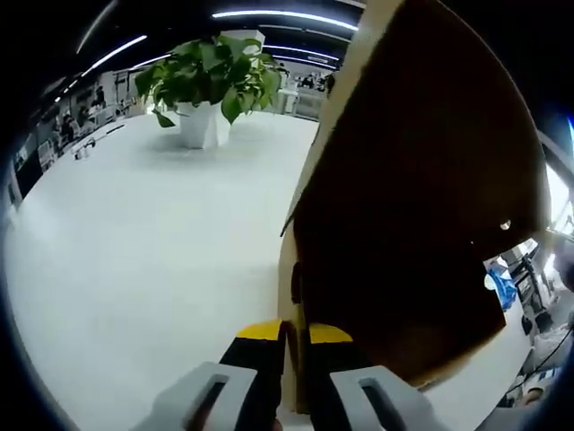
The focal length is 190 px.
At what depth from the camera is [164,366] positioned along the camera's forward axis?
0.11 meters

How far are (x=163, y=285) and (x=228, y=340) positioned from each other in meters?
0.10

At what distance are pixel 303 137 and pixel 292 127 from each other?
0.12 metres

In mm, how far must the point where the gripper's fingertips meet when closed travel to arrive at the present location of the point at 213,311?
92

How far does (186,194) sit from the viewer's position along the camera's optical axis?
0.27 meters

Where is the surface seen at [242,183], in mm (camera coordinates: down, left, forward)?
(-88, 94, 320)

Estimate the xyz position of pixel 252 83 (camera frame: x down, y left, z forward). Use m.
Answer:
(-0.344, 0.099, 0.324)

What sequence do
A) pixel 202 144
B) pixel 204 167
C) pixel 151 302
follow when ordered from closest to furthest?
pixel 151 302 < pixel 204 167 < pixel 202 144

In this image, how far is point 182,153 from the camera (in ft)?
1.21

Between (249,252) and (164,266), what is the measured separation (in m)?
0.11

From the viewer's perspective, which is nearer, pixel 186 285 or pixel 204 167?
pixel 186 285

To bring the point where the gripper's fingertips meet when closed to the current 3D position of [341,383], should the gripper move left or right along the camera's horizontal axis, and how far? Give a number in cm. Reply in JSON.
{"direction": "right", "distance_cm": 1.9}

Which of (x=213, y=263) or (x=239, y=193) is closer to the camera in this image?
(x=213, y=263)

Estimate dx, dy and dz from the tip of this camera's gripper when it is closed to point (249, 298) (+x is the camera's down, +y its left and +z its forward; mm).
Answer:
(17, 45, 59)

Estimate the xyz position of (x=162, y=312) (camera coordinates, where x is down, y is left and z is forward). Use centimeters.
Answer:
(8.0, 13.5, 14.6)

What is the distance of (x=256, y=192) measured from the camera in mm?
309

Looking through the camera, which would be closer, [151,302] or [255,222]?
[151,302]

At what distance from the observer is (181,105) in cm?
28.1

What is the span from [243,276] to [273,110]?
2.96 metres

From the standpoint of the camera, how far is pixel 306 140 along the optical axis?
22.09 inches

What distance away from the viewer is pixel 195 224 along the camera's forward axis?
0.766 feet

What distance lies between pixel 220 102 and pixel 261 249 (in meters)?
0.33

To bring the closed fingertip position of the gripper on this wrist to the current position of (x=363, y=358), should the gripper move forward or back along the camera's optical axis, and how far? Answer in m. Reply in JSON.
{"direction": "back", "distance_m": 0.060}

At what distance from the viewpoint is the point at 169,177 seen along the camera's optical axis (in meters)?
0.29

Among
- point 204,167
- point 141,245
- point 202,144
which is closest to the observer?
point 141,245

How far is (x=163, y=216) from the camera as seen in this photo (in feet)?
0.75

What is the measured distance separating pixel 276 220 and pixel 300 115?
9.607 ft
